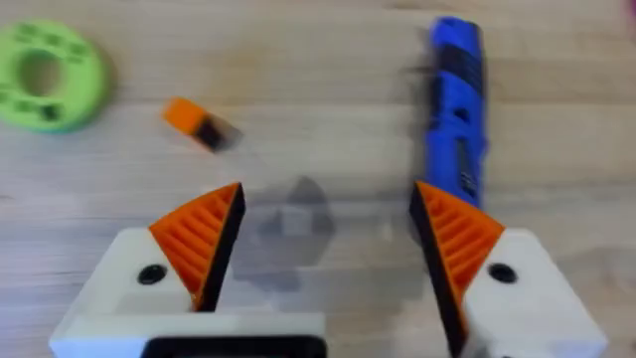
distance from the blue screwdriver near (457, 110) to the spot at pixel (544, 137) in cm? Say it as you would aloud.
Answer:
twelve centimetres
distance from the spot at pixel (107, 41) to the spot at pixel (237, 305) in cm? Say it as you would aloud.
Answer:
twenty-five centimetres
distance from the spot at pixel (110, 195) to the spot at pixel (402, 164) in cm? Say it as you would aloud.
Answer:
twenty-six centimetres
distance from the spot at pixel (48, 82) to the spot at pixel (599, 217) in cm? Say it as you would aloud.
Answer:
fifty-two centimetres
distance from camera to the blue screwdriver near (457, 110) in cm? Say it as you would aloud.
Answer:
thirty-one centimetres
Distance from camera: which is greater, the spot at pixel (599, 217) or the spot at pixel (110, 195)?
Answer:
the spot at pixel (599, 217)
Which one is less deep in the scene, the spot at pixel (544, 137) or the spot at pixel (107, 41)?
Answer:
the spot at pixel (107, 41)
